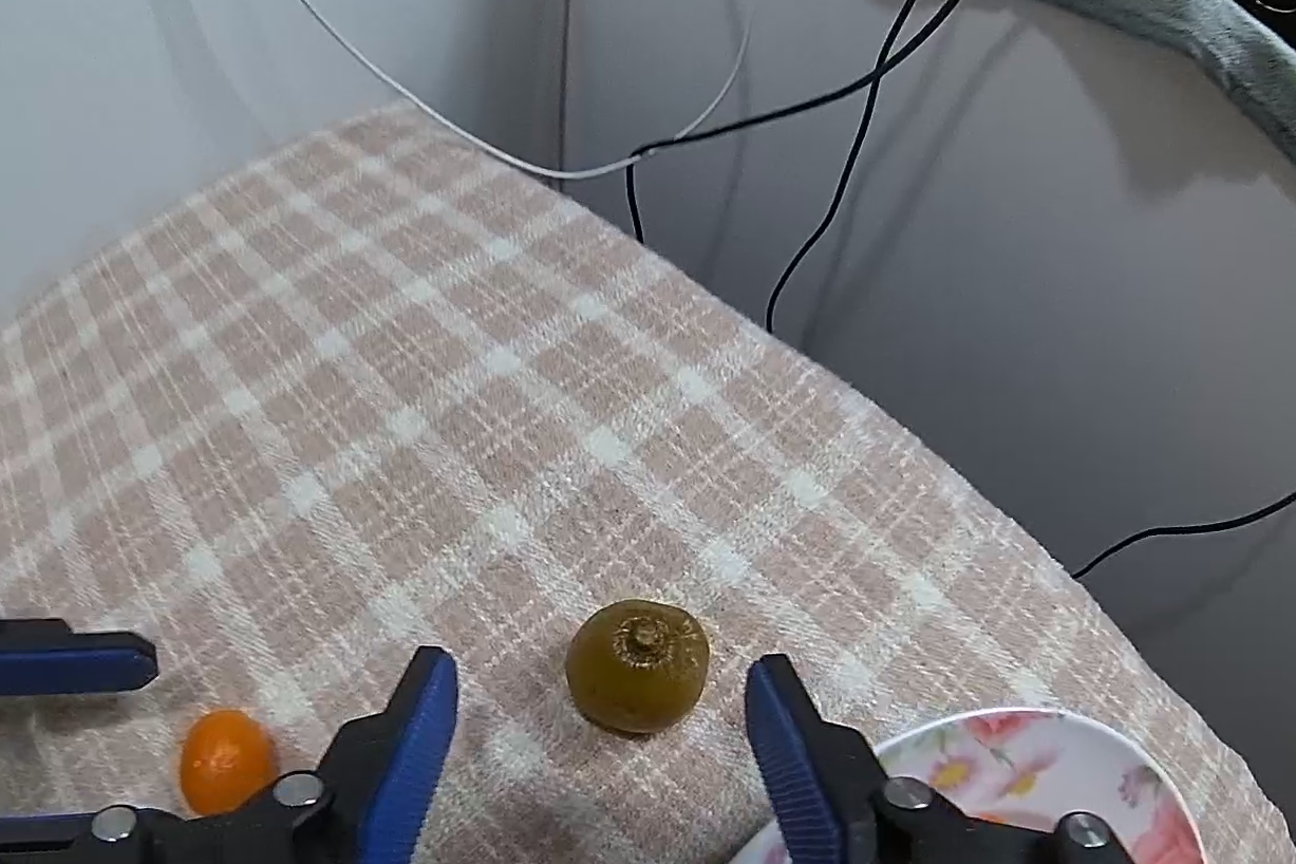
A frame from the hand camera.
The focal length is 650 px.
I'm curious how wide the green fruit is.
0.032 m

